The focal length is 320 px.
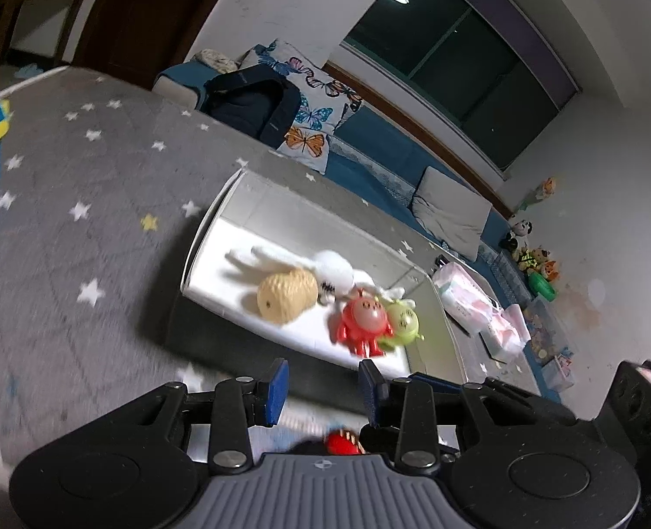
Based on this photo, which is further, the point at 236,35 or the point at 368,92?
the point at 368,92

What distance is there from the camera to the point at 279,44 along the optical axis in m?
1.43

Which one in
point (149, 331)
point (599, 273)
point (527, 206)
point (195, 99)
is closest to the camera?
point (149, 331)

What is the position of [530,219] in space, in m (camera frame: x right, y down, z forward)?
(1.750, -0.413, 2.355)

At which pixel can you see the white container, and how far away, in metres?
(218,208), 0.266 metres

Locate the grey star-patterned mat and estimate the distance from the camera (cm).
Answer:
(61, 243), 20.9 cm

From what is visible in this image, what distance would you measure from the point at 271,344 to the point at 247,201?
19.0 centimetres

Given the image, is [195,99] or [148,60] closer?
[195,99]

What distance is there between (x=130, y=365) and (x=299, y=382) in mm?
129

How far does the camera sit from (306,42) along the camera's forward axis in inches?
62.34

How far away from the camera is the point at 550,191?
215.8cm

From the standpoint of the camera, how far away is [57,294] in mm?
182

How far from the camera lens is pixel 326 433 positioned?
9.71 inches

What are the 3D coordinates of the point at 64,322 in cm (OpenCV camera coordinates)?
(-18.9, 3.8, 17.4)

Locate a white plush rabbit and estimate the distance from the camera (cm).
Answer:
(335, 265), 33.9 cm

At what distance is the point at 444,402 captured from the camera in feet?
0.30

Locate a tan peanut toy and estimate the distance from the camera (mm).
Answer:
[285,293], 272 mm

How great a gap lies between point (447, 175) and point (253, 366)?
217.1cm

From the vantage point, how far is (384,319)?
1.062 ft

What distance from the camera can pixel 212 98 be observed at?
43.10 inches

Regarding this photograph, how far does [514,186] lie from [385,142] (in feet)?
5.28
